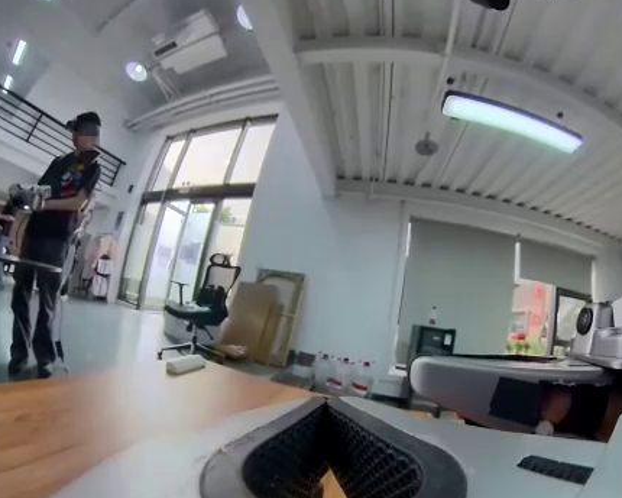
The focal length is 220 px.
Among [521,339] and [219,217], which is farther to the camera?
[219,217]

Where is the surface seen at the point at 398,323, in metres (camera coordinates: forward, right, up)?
(2.508, 1.106, -0.914)

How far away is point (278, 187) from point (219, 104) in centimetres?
278.6

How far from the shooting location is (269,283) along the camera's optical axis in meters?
2.896

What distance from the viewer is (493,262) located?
2.508m

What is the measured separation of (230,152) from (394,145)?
331.6 centimetres

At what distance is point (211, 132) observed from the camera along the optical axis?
4665 millimetres

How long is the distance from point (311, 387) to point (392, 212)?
246.2cm

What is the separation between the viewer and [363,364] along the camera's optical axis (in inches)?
90.40

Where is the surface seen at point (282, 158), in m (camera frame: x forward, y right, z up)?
(3.536, -0.458, 1.481)

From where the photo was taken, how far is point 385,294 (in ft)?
8.514

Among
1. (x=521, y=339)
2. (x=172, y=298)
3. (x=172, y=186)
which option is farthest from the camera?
(x=172, y=186)

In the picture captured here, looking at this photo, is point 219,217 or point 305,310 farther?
point 219,217

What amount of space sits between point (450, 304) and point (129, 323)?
456.2 cm

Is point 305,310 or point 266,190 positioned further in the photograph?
point 266,190

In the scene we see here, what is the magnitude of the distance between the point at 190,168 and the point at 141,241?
74.97 inches

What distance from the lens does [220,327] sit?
252.6 cm

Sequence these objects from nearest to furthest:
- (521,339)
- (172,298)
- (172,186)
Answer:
(521,339) → (172,298) → (172,186)

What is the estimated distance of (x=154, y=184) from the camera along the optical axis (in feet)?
15.282

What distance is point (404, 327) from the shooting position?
2.492 metres

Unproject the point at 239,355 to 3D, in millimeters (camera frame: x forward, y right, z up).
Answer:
(2219, -829, -1179)

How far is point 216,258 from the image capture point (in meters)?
2.495

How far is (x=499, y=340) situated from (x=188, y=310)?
3.829 m
